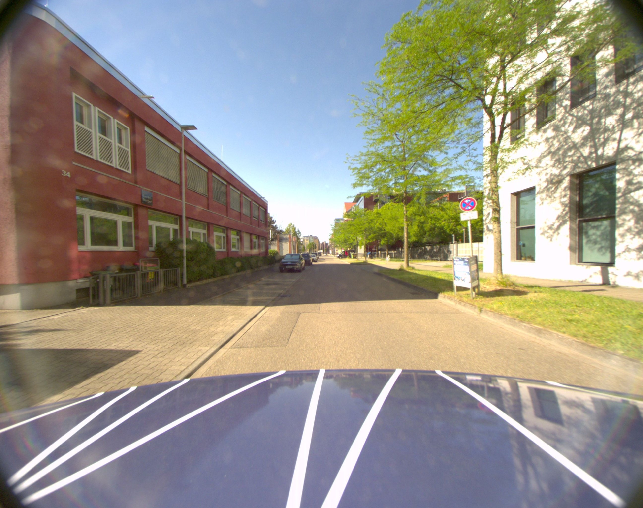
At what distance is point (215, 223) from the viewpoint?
52.4 ft

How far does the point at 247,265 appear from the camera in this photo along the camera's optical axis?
18.2 meters

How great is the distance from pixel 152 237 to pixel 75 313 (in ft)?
17.1

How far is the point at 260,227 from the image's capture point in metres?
27.5

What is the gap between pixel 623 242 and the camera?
7.81m

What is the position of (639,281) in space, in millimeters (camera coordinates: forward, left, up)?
(7421, -10412, -811)

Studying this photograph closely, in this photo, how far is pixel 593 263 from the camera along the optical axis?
910 centimetres

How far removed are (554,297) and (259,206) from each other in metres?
26.1

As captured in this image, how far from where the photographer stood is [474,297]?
7366mm

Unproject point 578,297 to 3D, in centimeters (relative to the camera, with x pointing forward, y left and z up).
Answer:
(693, -784, -125)

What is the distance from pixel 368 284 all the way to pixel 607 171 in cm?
1013

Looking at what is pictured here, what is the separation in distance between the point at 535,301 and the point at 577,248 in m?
5.63

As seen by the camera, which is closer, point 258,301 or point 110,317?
point 110,317

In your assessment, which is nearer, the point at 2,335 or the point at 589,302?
the point at 2,335

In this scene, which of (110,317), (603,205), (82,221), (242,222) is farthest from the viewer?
(603,205)

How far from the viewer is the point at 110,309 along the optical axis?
6.79 metres

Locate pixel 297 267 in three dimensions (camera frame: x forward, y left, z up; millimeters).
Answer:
(18876, 2130, -894)

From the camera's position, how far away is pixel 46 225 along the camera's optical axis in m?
6.36

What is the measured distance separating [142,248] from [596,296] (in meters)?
16.7

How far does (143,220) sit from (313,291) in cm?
810

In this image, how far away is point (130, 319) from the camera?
225 inches

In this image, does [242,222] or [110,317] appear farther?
[242,222]

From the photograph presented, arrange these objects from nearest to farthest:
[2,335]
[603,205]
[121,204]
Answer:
[2,335] → [121,204] → [603,205]
